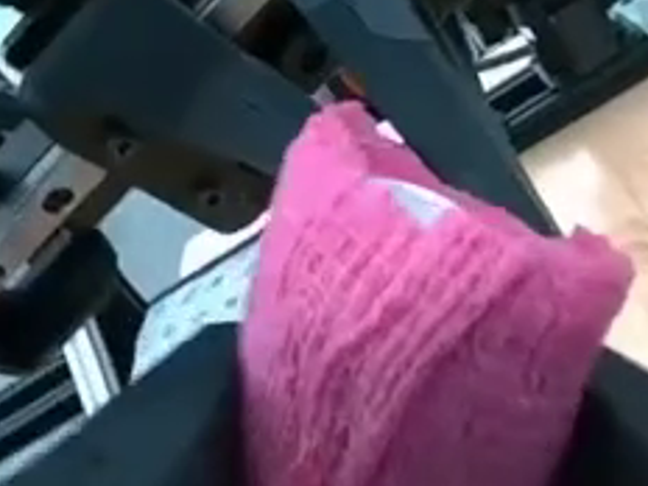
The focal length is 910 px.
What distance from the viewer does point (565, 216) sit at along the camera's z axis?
1.623 feet

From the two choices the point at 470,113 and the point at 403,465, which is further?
the point at 470,113

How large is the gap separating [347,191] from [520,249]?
0.018 metres

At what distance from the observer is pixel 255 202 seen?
0.551ft

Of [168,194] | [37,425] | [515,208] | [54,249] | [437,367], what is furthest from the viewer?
[37,425]

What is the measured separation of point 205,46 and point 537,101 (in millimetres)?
466

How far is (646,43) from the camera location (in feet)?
1.805

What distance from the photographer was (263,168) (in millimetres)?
151

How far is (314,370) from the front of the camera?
0.275 feet

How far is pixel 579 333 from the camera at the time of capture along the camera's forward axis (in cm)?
8.0

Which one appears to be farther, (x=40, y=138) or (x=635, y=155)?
(x=635, y=155)

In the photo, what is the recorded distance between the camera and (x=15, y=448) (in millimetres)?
678

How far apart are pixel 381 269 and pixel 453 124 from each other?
44 mm

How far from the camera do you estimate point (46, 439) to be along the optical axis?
0.670 meters

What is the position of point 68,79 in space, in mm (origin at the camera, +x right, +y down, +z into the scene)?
(-39, -25, 136)

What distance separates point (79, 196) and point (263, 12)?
0.048 m

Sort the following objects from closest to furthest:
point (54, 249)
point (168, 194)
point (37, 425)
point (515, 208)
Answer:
point (515, 208)
point (168, 194)
point (54, 249)
point (37, 425)

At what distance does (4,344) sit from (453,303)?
132 mm

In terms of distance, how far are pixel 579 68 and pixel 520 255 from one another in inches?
20.31

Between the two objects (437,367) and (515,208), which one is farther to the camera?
(515,208)

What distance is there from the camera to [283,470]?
85mm

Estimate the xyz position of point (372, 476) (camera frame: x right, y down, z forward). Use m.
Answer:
(0.004, 0.020, 0.081)

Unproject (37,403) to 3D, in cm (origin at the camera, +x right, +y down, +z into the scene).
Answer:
(-21.8, 12.1, 68.0)
